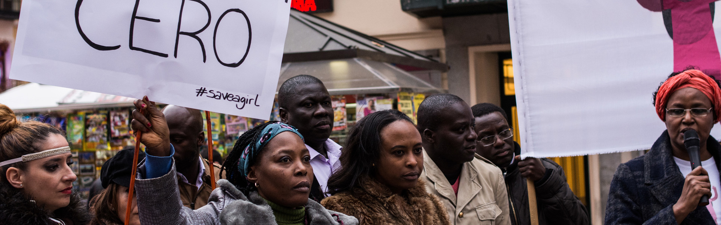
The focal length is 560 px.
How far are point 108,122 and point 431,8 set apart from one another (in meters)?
4.99

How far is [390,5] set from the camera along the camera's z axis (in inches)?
411

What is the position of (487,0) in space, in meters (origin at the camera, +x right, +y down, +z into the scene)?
(1.80, -1.58, 7.91)

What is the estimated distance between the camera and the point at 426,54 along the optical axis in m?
10.1

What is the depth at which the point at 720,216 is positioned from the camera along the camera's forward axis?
277cm

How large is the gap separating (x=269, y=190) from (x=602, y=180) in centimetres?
745

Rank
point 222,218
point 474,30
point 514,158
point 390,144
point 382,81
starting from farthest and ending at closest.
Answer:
point 474,30, point 382,81, point 514,158, point 390,144, point 222,218

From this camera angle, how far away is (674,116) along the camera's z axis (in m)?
2.76

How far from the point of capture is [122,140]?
24.7 ft

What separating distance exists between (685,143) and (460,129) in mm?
1118

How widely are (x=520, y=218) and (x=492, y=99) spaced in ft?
21.9

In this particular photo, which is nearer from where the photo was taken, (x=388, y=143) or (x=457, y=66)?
(x=388, y=143)

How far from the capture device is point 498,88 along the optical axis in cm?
992

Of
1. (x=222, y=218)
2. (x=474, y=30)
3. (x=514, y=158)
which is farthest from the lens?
(x=474, y=30)

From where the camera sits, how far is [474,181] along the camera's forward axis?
3.21 m

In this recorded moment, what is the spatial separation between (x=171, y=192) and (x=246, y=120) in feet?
17.3

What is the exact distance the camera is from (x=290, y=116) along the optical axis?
3.51 metres

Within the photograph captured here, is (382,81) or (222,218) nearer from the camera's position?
(222,218)

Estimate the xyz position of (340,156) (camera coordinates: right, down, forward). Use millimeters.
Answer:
(-100, 220, 2787)

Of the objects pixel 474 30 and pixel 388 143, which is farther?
pixel 474 30

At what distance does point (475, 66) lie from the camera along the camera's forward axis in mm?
9672

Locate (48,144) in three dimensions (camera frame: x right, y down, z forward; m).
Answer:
(-1.29, 0.13, 2.32)

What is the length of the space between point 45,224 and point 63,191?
0.52 feet
